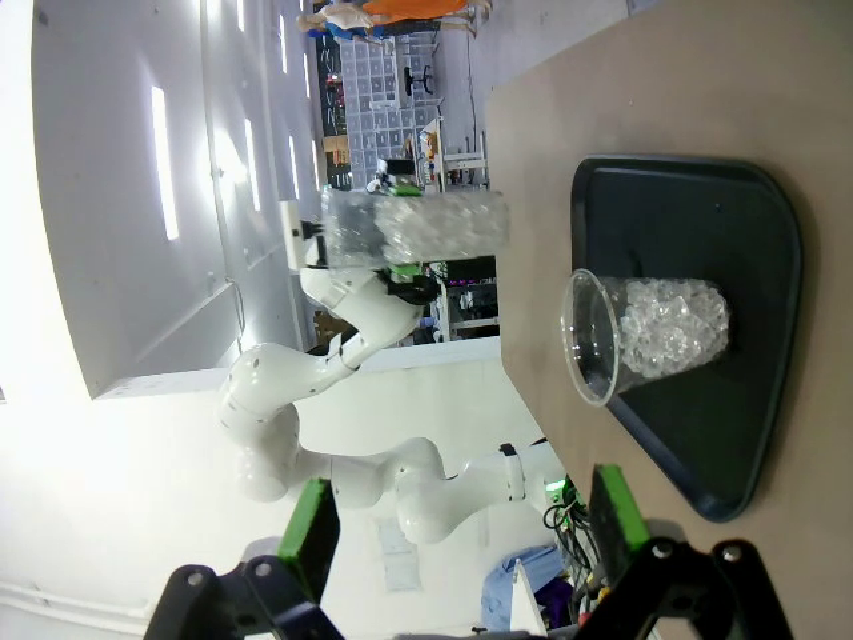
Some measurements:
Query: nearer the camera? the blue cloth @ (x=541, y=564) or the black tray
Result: black tray
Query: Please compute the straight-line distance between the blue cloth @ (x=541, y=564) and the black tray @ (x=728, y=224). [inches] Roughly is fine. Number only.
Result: 93
